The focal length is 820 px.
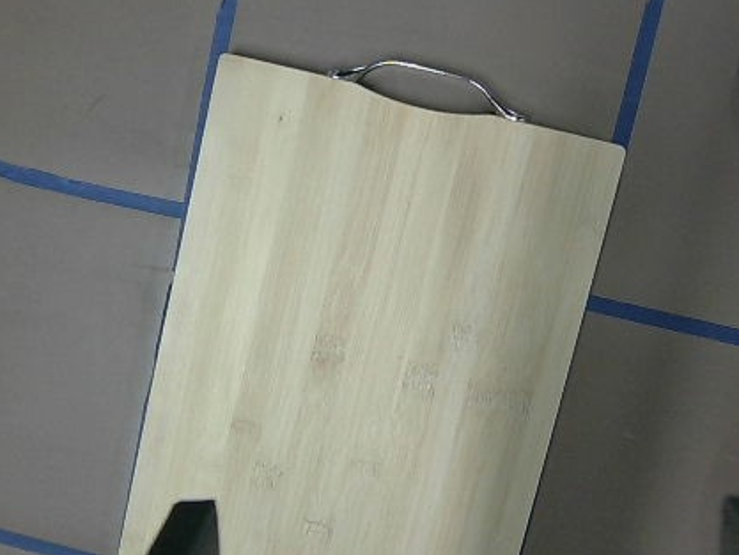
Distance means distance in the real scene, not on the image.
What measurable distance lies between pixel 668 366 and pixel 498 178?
0.15 m

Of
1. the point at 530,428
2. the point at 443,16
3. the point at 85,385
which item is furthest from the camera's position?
the point at 85,385

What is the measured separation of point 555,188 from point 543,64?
0.07 m

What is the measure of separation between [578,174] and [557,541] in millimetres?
227

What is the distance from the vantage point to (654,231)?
18.77 inches

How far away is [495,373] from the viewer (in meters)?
0.49

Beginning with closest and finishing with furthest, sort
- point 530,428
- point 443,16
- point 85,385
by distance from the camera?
point 443,16
point 530,428
point 85,385

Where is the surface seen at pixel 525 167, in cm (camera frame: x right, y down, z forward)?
(9.1, -6.4, 47.1)

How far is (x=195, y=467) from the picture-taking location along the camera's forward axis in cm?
52.2

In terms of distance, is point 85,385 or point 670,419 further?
point 85,385

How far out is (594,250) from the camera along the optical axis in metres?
0.47

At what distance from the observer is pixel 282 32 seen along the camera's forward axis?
479 mm

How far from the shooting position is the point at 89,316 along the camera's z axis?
0.52m

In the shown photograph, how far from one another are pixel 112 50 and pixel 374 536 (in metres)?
0.34

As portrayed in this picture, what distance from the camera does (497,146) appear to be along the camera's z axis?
471mm

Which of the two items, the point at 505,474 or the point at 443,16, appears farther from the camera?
the point at 505,474

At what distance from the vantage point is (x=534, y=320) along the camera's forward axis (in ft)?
1.59

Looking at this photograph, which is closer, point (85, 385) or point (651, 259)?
point (651, 259)

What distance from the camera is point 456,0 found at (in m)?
0.47

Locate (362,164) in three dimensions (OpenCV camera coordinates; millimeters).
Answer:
(-4, -67, 480)

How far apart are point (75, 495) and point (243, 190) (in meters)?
0.23

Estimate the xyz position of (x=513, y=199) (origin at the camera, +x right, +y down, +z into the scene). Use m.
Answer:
(0.084, -0.045, 0.475)

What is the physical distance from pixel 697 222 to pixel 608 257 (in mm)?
55
